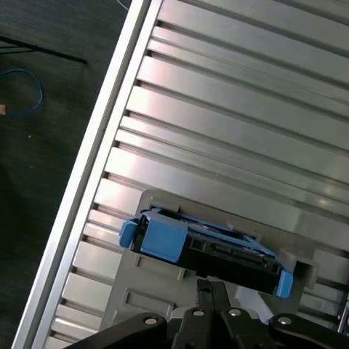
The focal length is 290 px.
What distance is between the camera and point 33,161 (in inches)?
47.60

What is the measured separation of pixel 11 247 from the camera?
3.917ft

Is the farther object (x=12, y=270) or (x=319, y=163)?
(x=12, y=270)

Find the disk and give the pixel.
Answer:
(209, 251)

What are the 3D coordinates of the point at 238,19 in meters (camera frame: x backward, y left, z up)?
(-0.355, -0.080, 0.193)

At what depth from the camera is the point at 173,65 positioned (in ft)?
1.17

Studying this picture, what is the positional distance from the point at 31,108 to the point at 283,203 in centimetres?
118.2

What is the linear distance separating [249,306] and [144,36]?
0.33 m

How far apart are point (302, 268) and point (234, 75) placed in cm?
24.1

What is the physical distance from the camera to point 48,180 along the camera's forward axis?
47.25 inches

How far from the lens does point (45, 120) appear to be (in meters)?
1.22

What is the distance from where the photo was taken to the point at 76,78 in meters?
1.22

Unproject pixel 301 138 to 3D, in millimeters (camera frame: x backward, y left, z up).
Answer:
(-346, -158, 46)

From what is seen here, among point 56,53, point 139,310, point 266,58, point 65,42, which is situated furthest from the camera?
point 65,42

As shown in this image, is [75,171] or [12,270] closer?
[75,171]

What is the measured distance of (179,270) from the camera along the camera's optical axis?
326 millimetres

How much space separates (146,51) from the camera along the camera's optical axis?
36.1 centimetres

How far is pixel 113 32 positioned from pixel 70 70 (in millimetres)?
242
